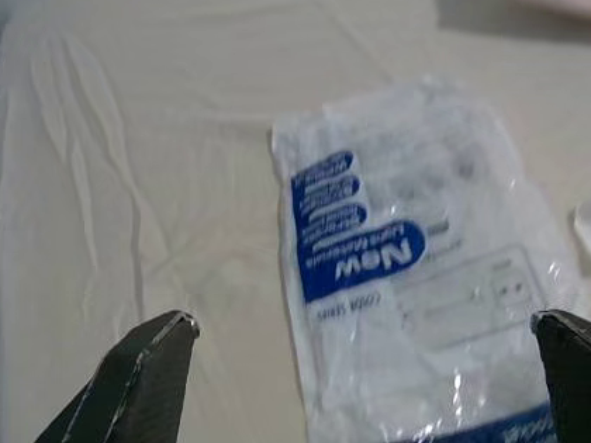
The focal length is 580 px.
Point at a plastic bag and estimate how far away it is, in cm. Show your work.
Pixel: (414, 301)
Edge pixels: (290, 321), (577, 276)
Size in the image = √((577 − 290)² + (321 − 276)²) = 291 px
Real size ≈ 18.5 cm
Distance from the camera = focal length × real size / size in the image = 580 × 18.5 / 291 = 36.9 cm
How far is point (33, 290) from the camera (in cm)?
47.0
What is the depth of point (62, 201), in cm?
52.1
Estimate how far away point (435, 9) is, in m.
0.53
